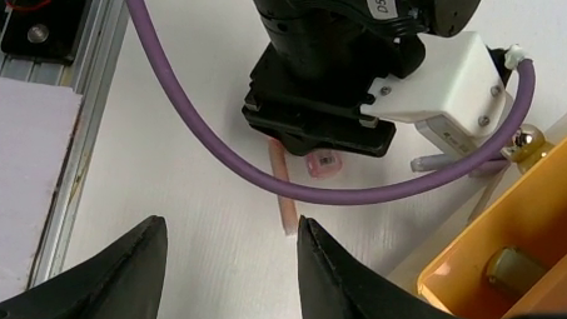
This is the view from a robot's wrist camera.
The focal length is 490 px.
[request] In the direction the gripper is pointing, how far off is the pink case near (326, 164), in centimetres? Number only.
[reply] 18.1
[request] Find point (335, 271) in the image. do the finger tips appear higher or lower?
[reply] higher
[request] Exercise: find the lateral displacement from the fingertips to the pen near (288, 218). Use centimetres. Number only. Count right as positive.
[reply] 3.5
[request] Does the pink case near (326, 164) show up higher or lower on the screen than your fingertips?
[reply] higher
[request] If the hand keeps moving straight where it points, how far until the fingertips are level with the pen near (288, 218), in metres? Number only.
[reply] 0.145
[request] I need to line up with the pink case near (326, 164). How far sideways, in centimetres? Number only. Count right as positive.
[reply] 6.6
